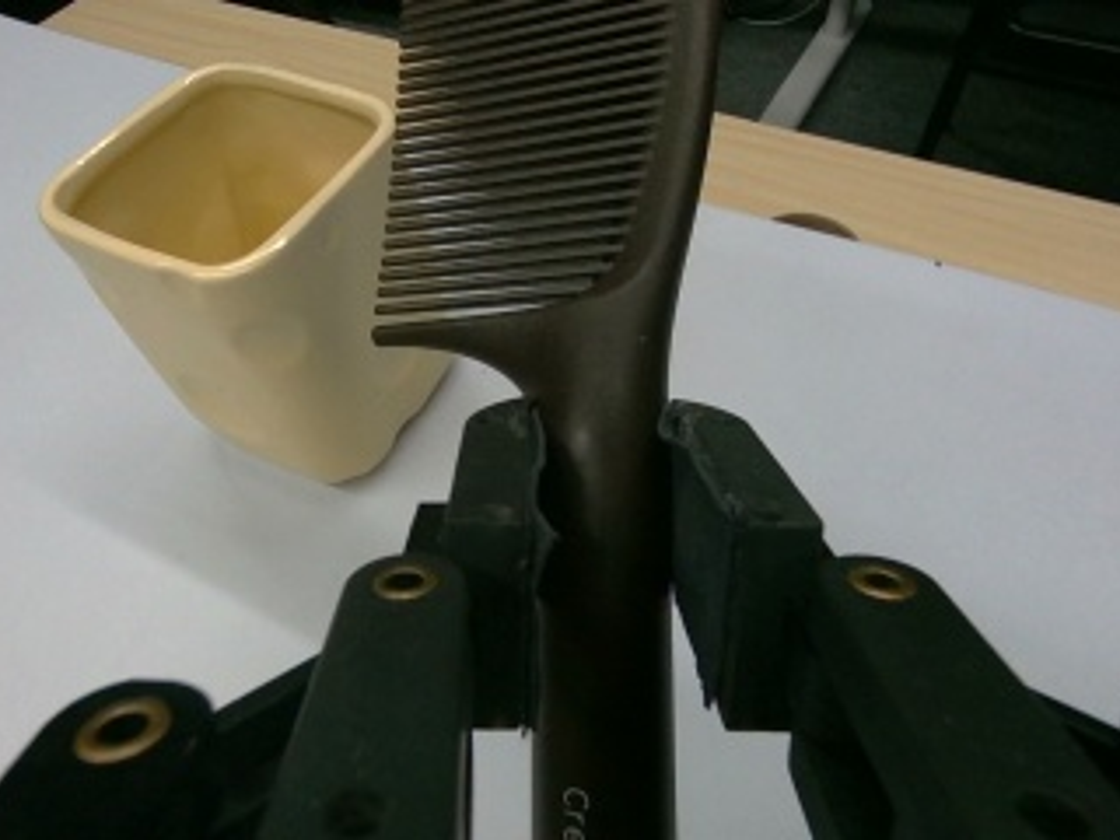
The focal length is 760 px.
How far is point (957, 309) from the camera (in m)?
0.294
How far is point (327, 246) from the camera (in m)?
0.199
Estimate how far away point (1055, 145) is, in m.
1.305
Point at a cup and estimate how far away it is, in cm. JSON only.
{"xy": [211, 215], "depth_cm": 26.1}
